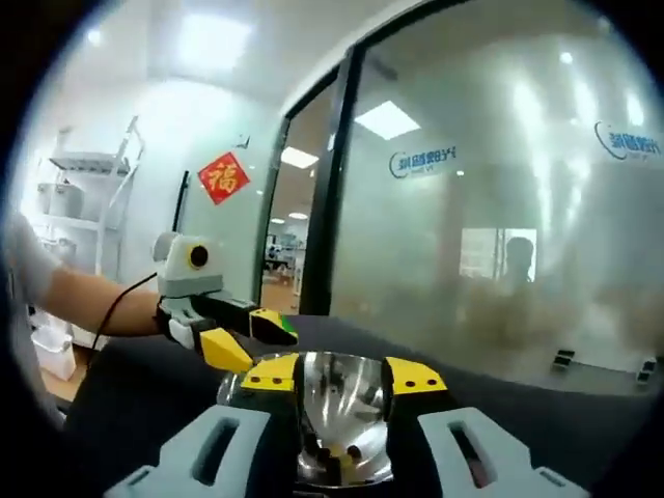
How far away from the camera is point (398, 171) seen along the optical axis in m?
0.663

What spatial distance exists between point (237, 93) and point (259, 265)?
165.0cm

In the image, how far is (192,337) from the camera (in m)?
0.149

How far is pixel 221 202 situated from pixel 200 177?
295 mm

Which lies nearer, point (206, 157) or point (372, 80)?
point (372, 80)

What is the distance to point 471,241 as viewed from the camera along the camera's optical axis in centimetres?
46.4

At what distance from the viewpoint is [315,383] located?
218 mm

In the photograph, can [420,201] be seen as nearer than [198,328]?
No

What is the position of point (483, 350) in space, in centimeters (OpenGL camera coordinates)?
(34.2, -23.0, -40.5)

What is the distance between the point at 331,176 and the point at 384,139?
0.932 ft

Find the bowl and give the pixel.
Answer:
(343,415)

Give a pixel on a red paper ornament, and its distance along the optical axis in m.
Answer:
(223, 174), 1.531 m

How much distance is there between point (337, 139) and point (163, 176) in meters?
1.510

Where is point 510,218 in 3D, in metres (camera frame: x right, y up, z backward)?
(0.388, 0.081, -0.384)

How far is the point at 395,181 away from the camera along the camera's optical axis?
0.674 m

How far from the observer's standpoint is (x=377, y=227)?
0.732 metres

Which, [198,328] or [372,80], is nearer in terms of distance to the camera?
[198,328]

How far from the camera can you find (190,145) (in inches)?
53.83

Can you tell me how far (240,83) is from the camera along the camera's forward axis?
1.430 m
